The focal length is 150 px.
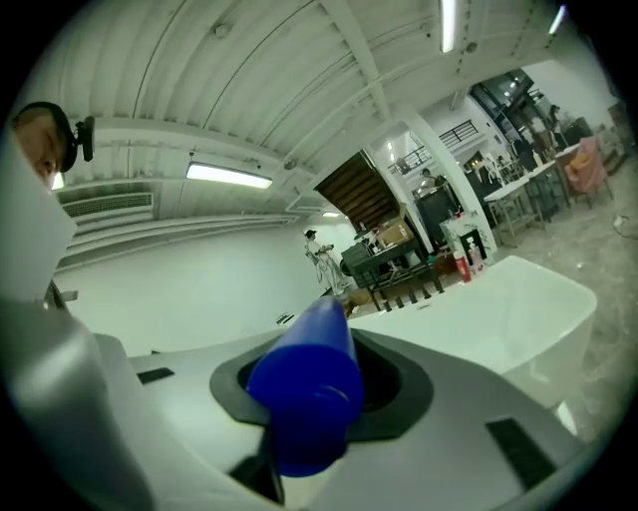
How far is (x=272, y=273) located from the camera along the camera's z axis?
304.2 cm

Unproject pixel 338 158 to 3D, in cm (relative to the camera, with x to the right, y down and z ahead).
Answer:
(29.2, -177.0, 243.9)

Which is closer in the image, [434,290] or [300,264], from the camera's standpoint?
[434,290]

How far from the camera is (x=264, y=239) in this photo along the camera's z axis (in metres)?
3.283

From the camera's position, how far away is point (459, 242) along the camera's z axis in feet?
4.974

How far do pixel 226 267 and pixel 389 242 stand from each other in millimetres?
2776

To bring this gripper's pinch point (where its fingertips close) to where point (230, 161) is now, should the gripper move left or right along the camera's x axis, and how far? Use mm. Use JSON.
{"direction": "left", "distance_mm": 1202}

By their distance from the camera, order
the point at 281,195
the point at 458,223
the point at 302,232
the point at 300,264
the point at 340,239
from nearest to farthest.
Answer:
the point at 458,223
the point at 281,195
the point at 300,264
the point at 302,232
the point at 340,239

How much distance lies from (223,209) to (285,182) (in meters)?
1.296

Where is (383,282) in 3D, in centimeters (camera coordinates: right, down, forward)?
(102.8, 45.5, 241.7)

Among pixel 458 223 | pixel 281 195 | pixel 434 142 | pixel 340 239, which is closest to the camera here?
pixel 458 223

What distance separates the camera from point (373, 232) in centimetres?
349.2

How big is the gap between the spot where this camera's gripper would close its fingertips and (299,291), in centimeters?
339.7

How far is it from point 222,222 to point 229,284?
3.457 feet

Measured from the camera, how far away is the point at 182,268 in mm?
1765

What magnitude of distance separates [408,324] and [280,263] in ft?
9.575

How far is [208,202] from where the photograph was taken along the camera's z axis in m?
2.069

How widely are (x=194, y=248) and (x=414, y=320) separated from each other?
2.964 m

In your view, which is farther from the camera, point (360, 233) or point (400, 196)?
point (360, 233)

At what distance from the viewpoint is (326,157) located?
8.567 ft

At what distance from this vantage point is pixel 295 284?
3.381 meters

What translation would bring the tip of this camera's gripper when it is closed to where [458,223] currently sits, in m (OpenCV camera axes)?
(1.704, -0.465, 1.378)

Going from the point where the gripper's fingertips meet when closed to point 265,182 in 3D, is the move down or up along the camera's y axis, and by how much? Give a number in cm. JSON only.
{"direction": "up", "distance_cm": 110.6}

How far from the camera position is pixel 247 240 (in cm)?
291.2

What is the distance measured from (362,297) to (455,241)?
186.9cm

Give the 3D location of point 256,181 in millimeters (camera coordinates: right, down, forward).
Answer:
(-889, -1015, 1826)

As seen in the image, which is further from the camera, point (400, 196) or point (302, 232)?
point (302, 232)
